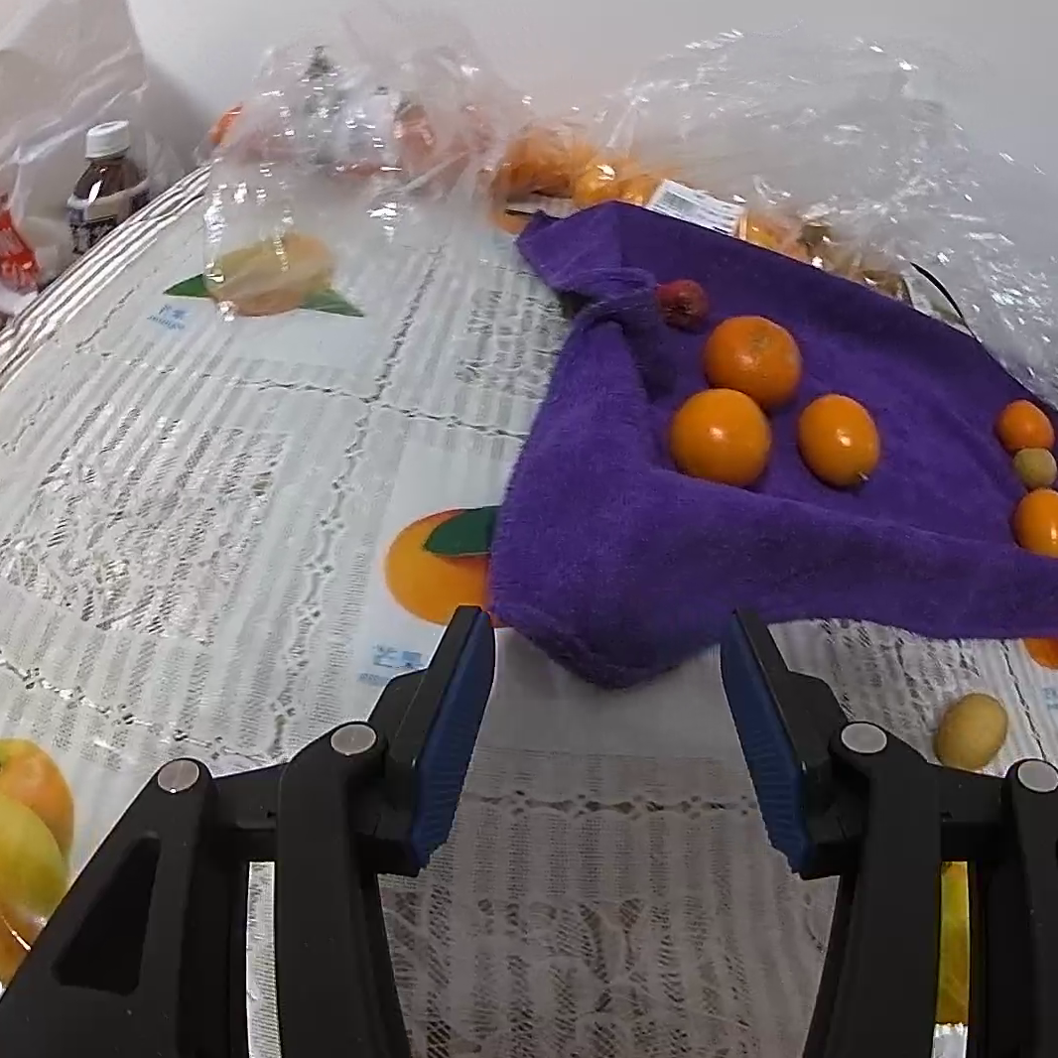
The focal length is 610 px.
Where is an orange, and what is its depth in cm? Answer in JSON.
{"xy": [752, 357], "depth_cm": 23.5}
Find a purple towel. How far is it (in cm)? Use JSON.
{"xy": [619, 559], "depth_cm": 14.7}
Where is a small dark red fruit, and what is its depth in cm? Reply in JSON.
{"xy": [680, 299], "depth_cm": 27.4}
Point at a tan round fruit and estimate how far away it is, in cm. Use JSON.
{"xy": [973, 729], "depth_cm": 14.8}
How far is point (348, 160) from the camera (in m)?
0.25
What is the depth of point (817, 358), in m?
0.32
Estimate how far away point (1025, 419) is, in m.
0.31
